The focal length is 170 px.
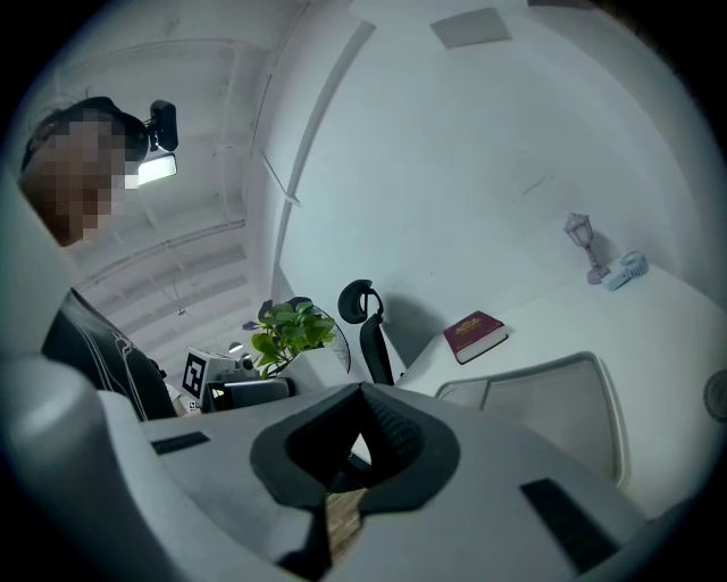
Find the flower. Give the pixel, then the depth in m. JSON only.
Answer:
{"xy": [293, 331], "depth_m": 0.183}

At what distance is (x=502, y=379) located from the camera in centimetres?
24.8

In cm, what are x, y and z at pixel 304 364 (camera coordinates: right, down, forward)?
(-5.7, 6.9, 15.1)

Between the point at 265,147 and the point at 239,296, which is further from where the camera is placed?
the point at 239,296

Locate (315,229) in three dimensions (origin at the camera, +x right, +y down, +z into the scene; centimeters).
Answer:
(-34.5, -43.6, 113.3)

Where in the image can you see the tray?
[557, 421]

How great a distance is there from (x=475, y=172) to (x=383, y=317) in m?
0.792

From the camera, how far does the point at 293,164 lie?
955 millimetres

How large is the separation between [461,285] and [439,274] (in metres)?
0.099

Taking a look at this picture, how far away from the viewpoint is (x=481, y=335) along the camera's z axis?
0.399 m

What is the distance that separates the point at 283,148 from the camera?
977mm

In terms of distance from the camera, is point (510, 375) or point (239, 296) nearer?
point (510, 375)

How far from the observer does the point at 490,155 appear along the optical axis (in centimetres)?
36.6

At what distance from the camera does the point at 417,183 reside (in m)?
0.568

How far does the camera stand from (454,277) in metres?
0.604

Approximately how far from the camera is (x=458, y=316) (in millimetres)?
641

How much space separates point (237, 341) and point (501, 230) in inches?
249.57

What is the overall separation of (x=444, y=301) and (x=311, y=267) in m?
1.054
